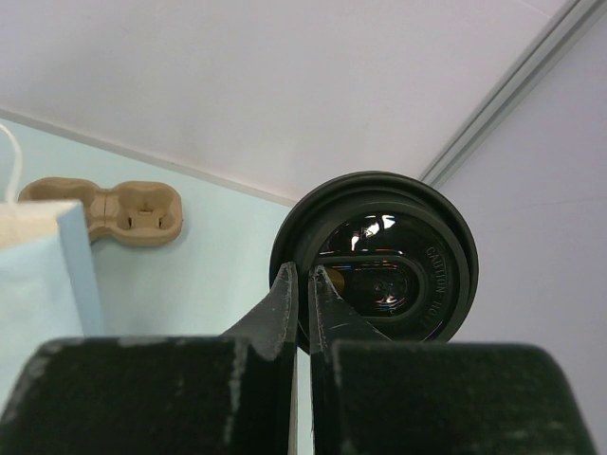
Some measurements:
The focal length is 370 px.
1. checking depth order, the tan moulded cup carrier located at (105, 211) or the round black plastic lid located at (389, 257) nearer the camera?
round black plastic lid
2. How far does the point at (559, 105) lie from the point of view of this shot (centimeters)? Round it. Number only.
44
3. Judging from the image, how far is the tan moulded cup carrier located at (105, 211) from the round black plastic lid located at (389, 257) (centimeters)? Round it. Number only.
49
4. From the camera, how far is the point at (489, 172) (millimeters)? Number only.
531
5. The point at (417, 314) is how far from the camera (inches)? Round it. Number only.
6
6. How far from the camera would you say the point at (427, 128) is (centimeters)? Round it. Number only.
60
